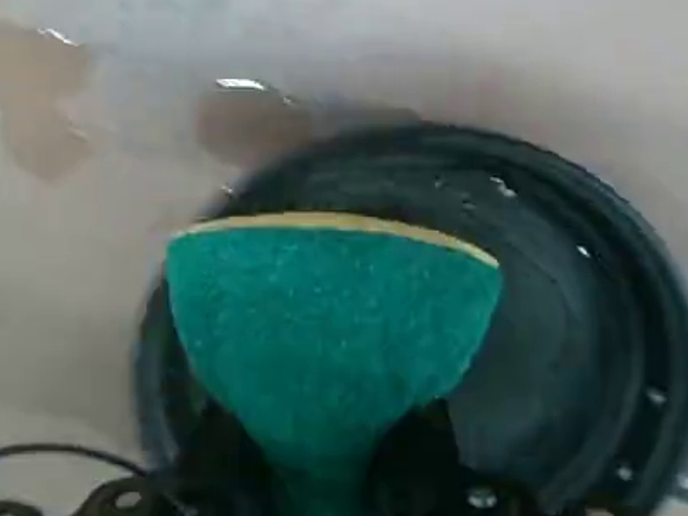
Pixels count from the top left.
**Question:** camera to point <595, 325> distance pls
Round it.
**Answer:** Point <595, 325> lies at roughly 8 inches from the camera.

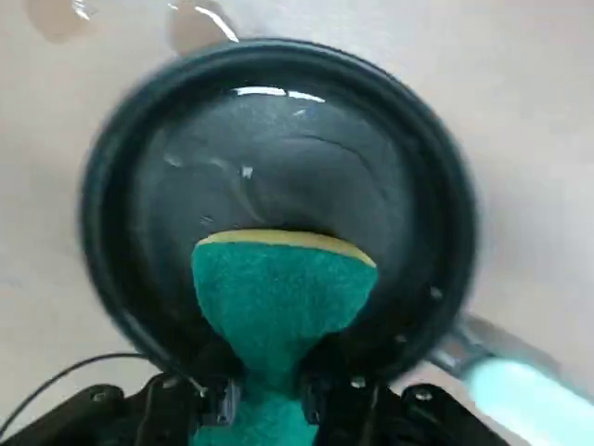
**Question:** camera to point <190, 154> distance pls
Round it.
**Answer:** Point <190, 154> lies at roughly 6 inches from the camera.

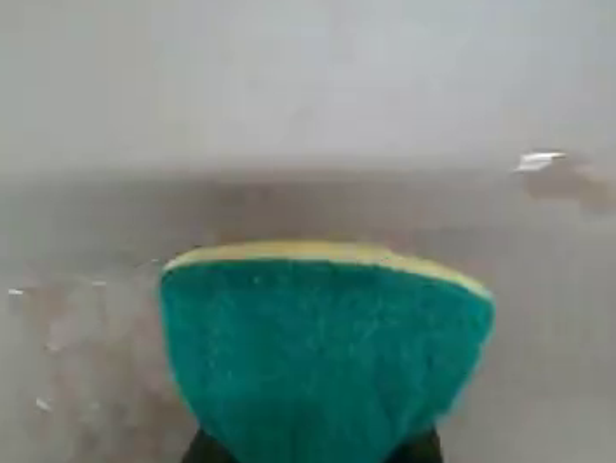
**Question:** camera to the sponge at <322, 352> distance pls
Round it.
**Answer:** The sponge at <322, 352> lies at roughly 5 inches from the camera.

